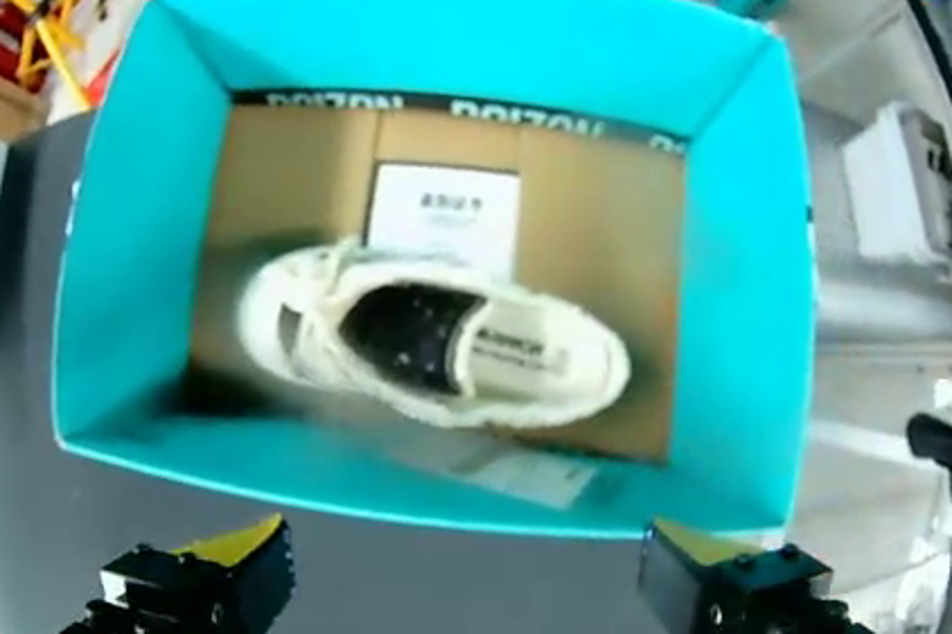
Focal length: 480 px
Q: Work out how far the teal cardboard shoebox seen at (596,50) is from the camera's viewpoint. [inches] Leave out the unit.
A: 9.9
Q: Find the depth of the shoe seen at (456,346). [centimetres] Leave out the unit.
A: 28.3
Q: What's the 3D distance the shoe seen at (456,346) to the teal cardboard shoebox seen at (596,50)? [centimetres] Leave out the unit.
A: 21.1
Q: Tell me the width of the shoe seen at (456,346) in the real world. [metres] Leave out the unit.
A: 0.083
